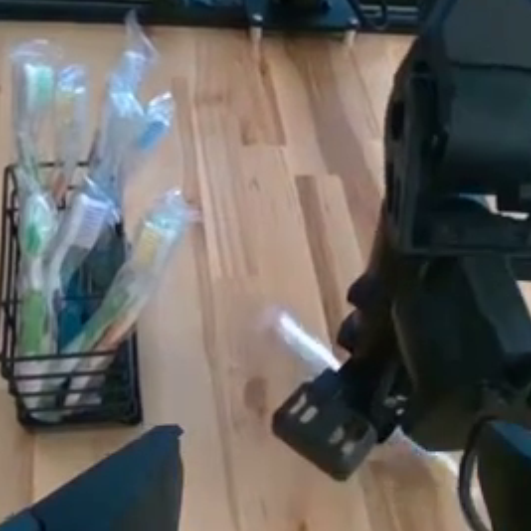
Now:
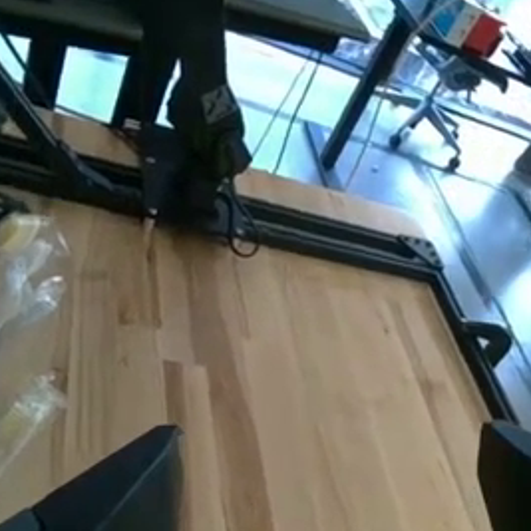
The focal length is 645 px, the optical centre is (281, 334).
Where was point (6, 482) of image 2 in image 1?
[164, 314]
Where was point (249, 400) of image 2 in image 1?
hidden
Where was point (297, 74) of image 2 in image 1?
out of view
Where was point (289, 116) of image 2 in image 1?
out of view
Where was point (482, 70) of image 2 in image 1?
out of view
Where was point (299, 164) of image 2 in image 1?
out of view
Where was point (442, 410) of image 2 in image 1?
out of view
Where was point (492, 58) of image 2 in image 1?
out of view
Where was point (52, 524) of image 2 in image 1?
on the gripper
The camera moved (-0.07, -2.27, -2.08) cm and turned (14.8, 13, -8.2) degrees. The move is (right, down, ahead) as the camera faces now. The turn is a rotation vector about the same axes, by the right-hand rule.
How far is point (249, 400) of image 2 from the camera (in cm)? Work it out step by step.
In image 1: hidden, so can't triangulate
Estimated depth ≈ 63.4 cm
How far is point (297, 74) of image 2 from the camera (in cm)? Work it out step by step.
In image 1: out of view, so can't triangulate
Estimated depth ≈ 345.5 cm
